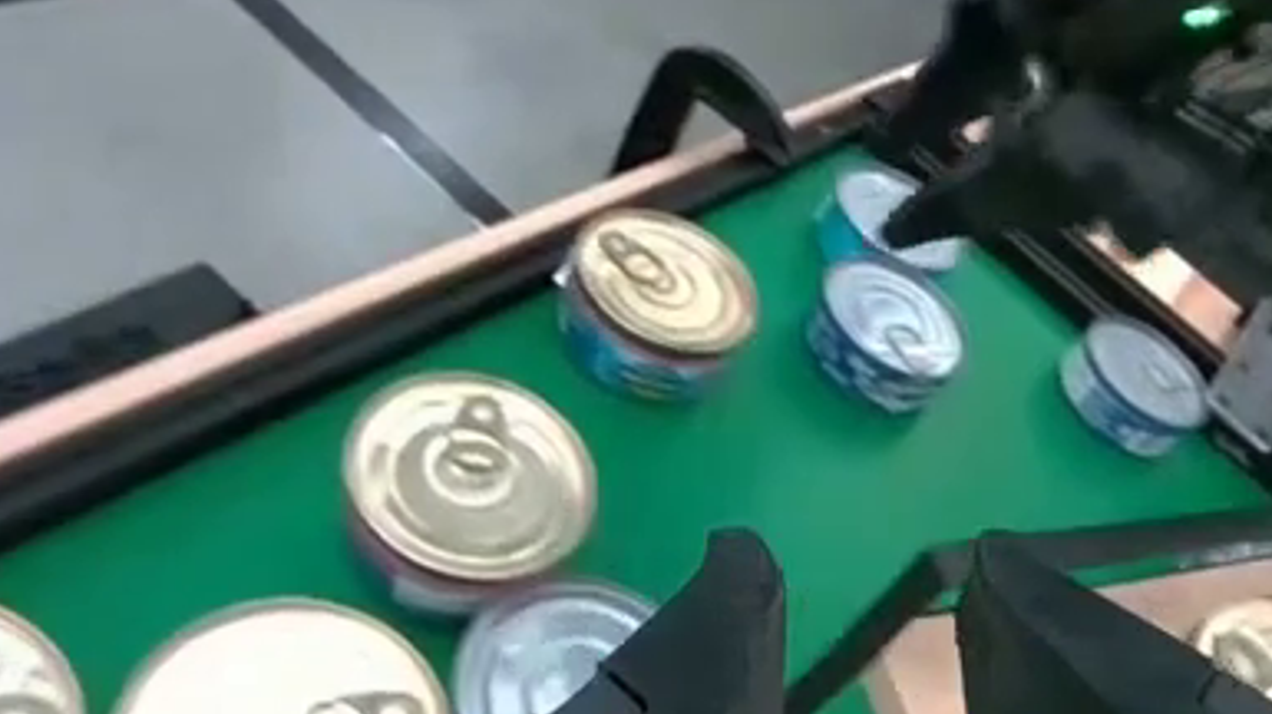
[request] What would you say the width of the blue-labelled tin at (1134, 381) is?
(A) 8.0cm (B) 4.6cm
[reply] (A)
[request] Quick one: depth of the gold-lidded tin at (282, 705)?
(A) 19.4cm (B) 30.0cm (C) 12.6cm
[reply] (B)
